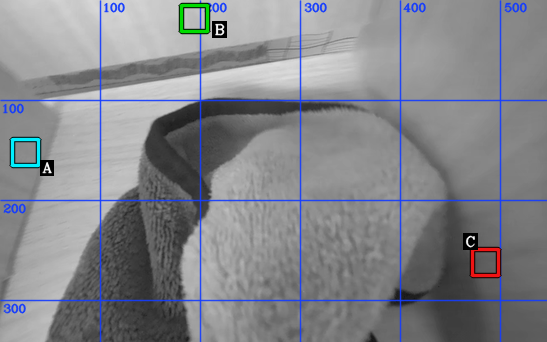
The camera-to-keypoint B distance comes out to 12.1 cm.
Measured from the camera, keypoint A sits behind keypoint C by 5.7 cm.
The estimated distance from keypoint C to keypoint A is 20.0 cm.
